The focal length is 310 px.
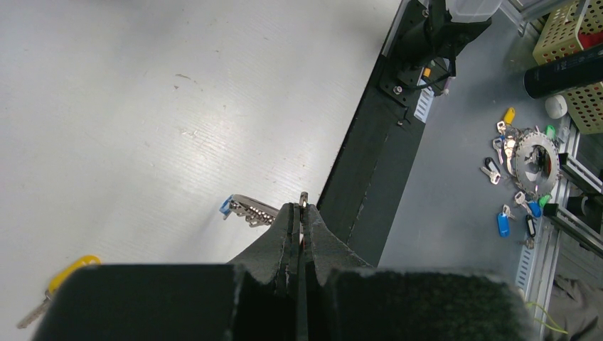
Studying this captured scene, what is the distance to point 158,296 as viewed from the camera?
3.2 centimetres

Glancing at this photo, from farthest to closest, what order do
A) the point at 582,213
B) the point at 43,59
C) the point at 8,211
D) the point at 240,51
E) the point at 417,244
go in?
the point at 582,213 > the point at 417,244 > the point at 240,51 > the point at 43,59 > the point at 8,211

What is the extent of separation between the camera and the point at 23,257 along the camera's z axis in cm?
30.2

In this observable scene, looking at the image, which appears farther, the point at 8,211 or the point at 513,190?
the point at 513,190

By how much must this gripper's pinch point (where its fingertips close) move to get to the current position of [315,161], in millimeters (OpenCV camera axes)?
(15, -35, 292)

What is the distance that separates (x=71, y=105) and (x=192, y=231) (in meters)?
0.188

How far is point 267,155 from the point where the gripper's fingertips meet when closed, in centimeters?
27.1

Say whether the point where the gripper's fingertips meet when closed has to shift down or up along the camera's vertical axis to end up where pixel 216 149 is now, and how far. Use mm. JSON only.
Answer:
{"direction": "up", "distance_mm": 48}

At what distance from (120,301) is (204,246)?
364 millimetres

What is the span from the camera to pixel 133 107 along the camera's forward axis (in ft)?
1.154

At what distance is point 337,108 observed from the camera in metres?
0.463

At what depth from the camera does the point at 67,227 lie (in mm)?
318

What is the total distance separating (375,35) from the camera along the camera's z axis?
1.649ft

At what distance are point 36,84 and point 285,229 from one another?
0.362 meters

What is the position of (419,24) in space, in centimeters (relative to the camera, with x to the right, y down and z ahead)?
(17.6, -23.0, 47.4)

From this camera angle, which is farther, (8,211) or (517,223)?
(517,223)

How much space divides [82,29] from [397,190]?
46.7 cm

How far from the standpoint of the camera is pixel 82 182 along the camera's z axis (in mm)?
326

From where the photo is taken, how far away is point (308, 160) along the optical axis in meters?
0.437

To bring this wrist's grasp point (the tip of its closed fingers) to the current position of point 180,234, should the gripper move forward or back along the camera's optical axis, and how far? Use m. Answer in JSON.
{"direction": "forward", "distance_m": 0.213}

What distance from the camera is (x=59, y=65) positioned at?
1.068 feet

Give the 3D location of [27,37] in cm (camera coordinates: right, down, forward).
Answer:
(-28.9, -14.1, 31.6)

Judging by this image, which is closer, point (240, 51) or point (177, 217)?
point (177, 217)

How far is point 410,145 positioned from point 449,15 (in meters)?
0.198

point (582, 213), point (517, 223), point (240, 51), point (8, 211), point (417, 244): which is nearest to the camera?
point (8, 211)

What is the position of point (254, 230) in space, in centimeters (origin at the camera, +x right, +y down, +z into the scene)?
(-6.6, 7.4, 39.8)

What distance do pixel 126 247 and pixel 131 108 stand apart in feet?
0.517
